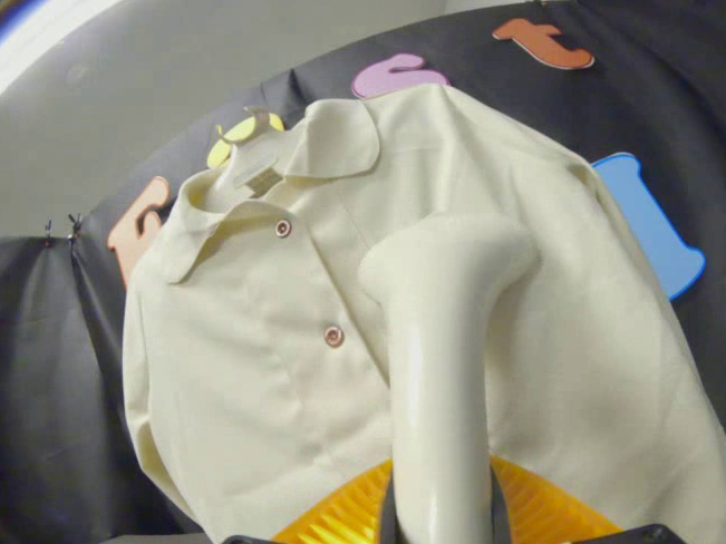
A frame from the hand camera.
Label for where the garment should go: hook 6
Is the point at pixel 438,416 less than 4.5 cm from the camera? Answer: no
What's the range from the camera to the shirt at pixel 281,360 (centimetres)? Roughly is fine. Answer: 24 cm
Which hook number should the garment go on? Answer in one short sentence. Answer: The garment should go on hook 6.
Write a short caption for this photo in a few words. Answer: Cream garment against a dark backdrop
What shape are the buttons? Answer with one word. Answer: Round
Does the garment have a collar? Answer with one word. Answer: Yes
